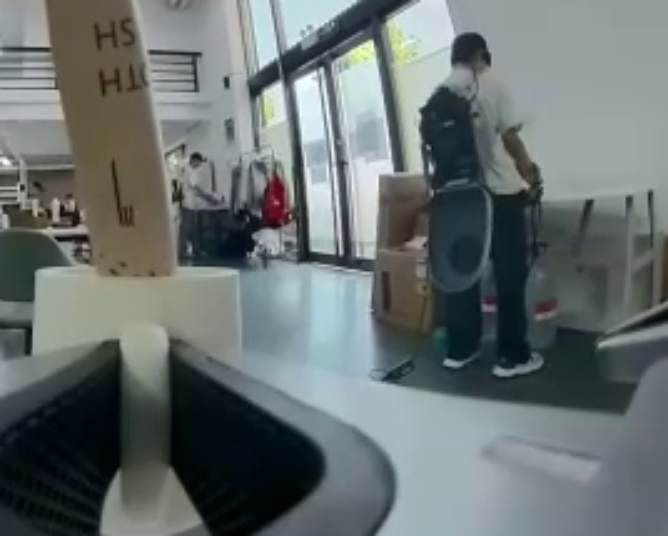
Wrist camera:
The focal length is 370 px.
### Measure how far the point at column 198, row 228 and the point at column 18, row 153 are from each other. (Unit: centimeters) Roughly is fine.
360 cm.

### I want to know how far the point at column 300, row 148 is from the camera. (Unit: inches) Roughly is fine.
190 in.

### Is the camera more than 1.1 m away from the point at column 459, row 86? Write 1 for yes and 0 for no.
1

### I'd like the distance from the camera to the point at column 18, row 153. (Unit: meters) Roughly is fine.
4.72 m.

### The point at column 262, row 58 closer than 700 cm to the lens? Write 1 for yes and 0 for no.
1

